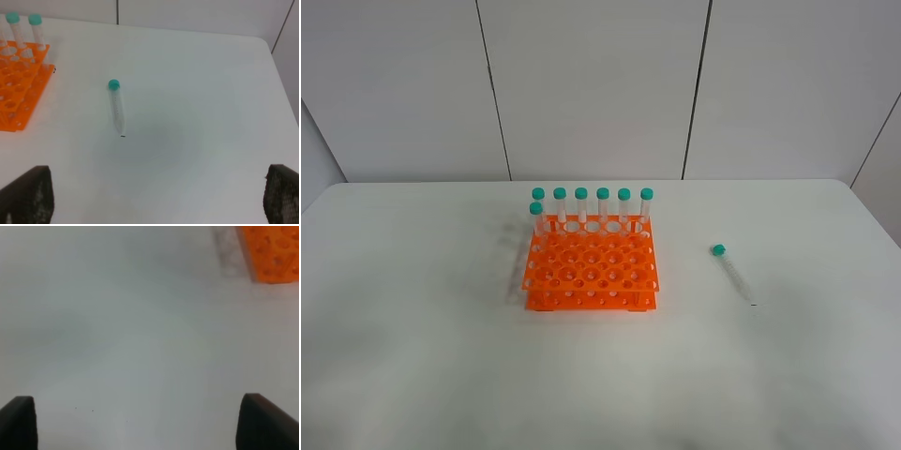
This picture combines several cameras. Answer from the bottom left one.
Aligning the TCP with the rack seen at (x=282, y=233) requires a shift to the right.
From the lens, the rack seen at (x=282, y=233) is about 33.2 cm away.
